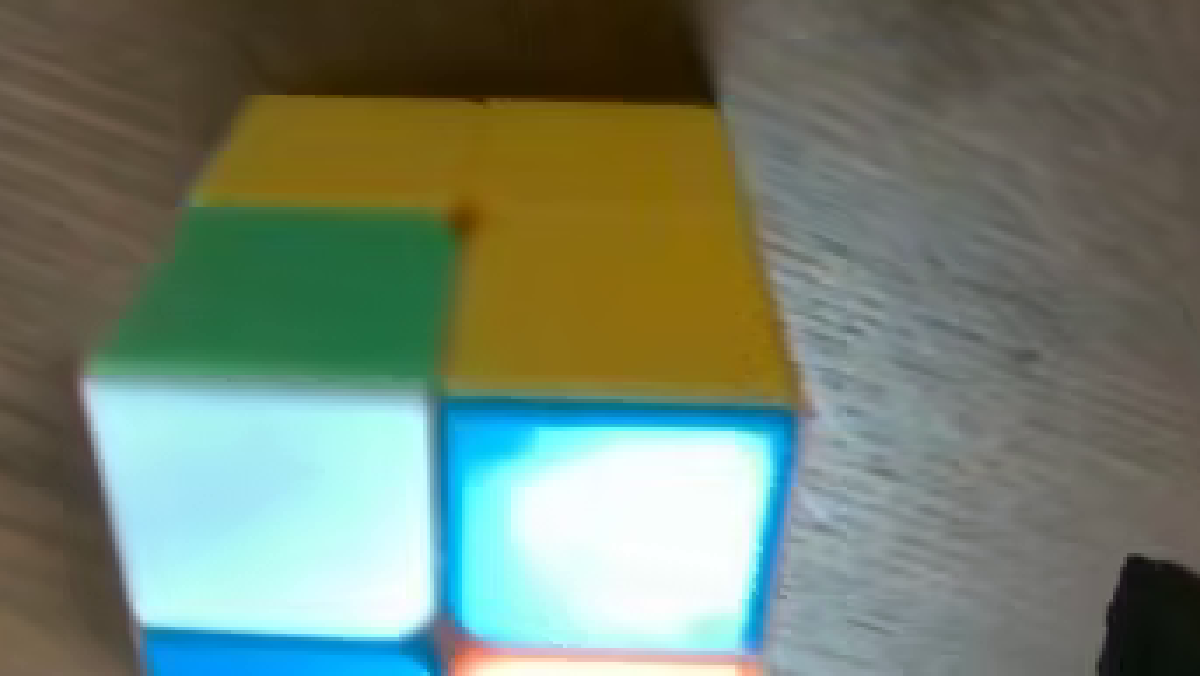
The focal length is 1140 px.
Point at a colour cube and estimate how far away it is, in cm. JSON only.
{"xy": [446, 401], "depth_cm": 7.6}
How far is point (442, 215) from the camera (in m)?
0.096
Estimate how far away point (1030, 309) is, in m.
0.129
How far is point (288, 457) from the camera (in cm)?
7.9
